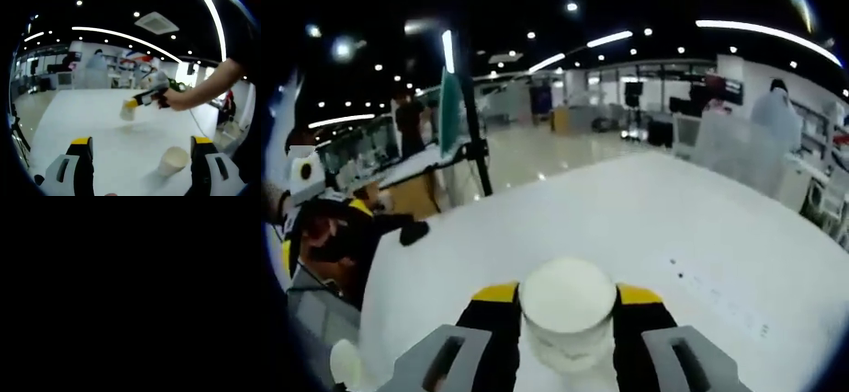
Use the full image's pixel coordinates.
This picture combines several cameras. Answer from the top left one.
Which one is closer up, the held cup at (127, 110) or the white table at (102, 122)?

The held cup

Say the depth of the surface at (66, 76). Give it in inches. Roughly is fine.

49 in

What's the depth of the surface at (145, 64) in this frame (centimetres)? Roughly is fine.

573 cm

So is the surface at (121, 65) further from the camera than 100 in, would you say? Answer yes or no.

Yes

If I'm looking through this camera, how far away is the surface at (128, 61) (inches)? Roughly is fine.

199 in

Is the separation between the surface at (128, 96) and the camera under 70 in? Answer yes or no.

Yes

